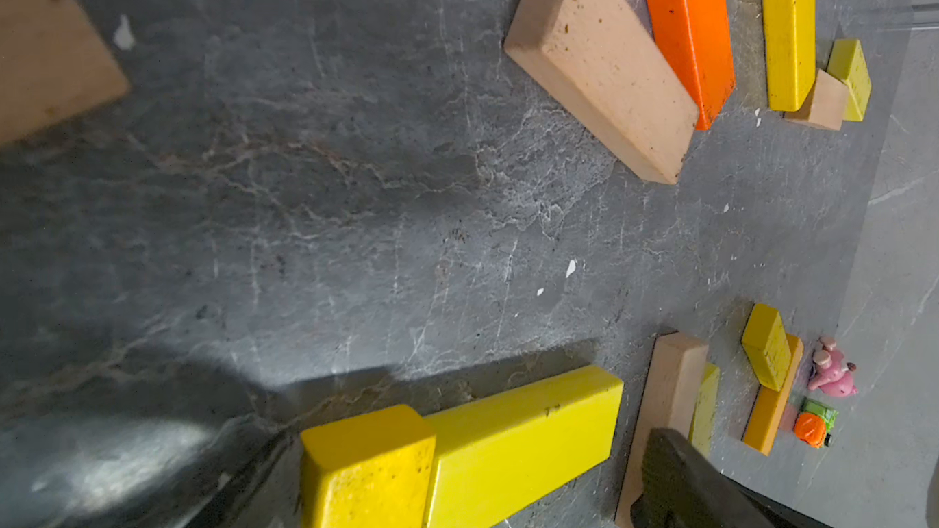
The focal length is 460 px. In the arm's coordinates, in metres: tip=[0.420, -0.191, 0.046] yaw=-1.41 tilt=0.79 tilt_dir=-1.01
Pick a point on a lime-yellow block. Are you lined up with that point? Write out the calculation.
Lime-yellow block: at (845, 68)
Where the gripper would land if lowered straight down: (427, 426)
Error right in the image ≈ 0.359 m
Error up in the image ≈ 0.096 m
Image right, in the arm's axes = (cos(yaw), sin(yaw)) = (cos(-1.41), sin(-1.41)) = (0.160, -0.987)
Image up, in the arm's axes = (-sin(yaw), cos(yaw)) = (0.987, 0.160)
Move = error right × image right + error up × image up = 0.359 × (0.160, -0.987) + 0.096 × (0.987, 0.160) = (0.152, -0.339) m
Target = tip + move = (0.420, -0.191) + (0.152, -0.339) = (0.572, -0.530) m
Distance to move = √(0.152² + (-0.339)²) = 0.372 m
Lined up (within 0.02 m)? 0.372 ≥ 0.02, so no
